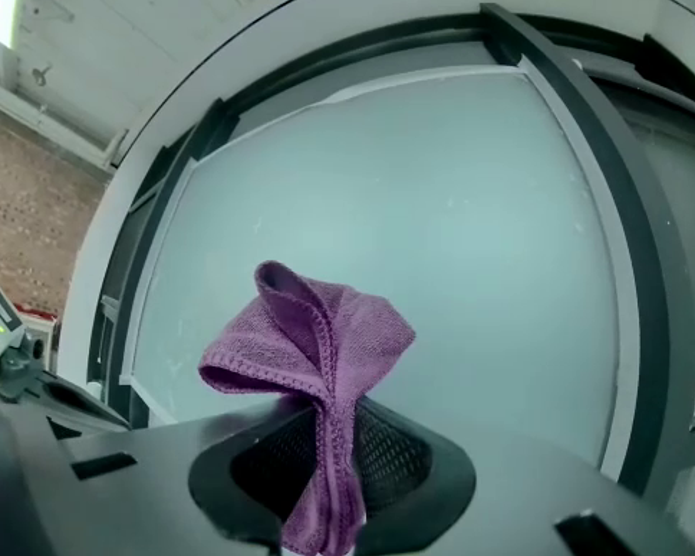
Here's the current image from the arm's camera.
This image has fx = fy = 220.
Quick one: depth of the spot at pixel (241, 194), in inches? Leave out the unit.
27.7
the spot at pixel (368, 155) further from lens than the spot at pixel (356, 111)
Yes or no?
no
So how far away from us is the spot at pixel (453, 420) in this picture, in inches? Leave out the unit.
11.2
